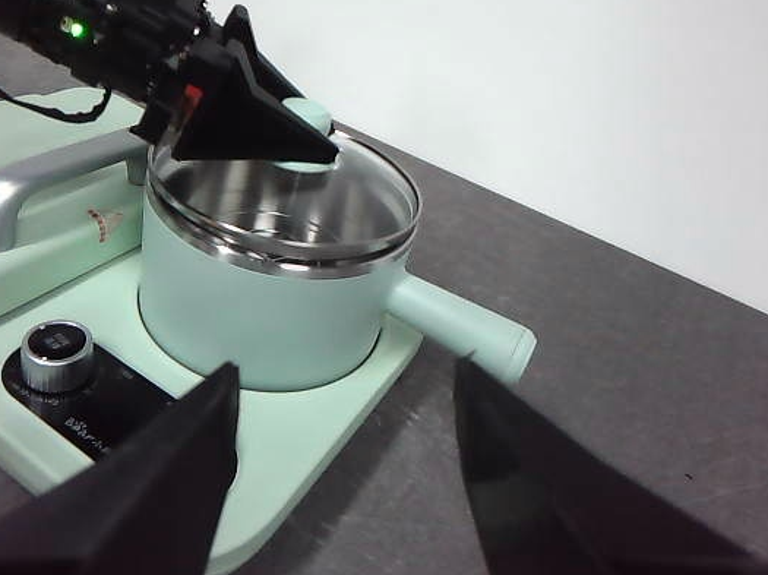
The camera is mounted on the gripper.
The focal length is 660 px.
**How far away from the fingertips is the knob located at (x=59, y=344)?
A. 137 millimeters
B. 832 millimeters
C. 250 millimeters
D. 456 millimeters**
C

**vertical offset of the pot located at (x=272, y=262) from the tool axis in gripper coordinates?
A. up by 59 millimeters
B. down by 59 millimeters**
B

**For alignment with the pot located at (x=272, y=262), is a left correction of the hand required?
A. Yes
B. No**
A

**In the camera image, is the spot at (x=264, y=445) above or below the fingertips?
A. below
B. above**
A

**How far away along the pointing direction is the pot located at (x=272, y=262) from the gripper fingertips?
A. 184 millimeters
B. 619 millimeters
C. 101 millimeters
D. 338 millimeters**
A

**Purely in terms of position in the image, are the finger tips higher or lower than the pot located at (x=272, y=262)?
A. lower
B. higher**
A

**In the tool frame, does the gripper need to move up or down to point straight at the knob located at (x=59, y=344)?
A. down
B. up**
A

